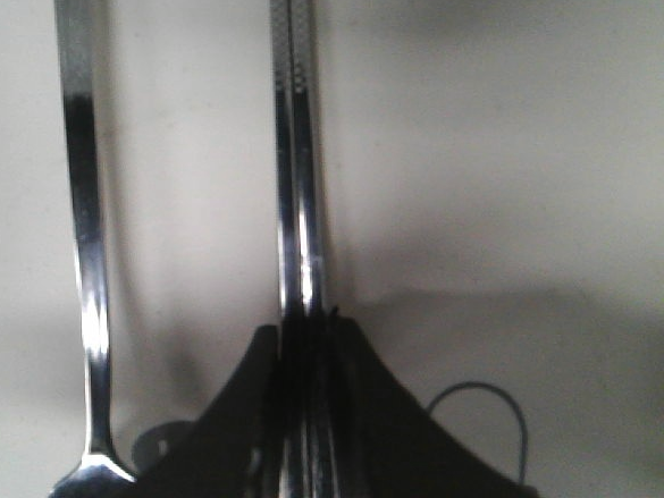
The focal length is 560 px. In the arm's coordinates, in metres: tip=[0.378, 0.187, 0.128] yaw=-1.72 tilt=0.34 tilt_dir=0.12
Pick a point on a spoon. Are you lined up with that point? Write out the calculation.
Spoon: pixel (100, 474)
Spot straight below the gripper: (313, 357)
Offset right in the picture ~ -0.045 m
Offset up in the picture ~ -0.023 m
Picture right, in the arm's axes = (cos(yaw), sin(yaw)) = (cos(-1.72), sin(-1.72)) = (-0.149, -0.989)
Picture up, in the arm's axes = (-sin(yaw), cos(yaw)) = (0.989, -0.149)
Move = offset right * picture right + offset up * picture up = -0.045 * (-0.149, -0.989) + (-0.023) * (0.989, -0.149) = (-0.016, 0.048) m
New position = tip + move = (0.378, 0.187) + (-0.016, 0.048) = (0.362, 0.235) m
Length of the move = sqrt((-0.016)**2 + 0.048**2) = 0.051 m
Lined up (within 0.02 m)? 0.051 >= 0.02, so no
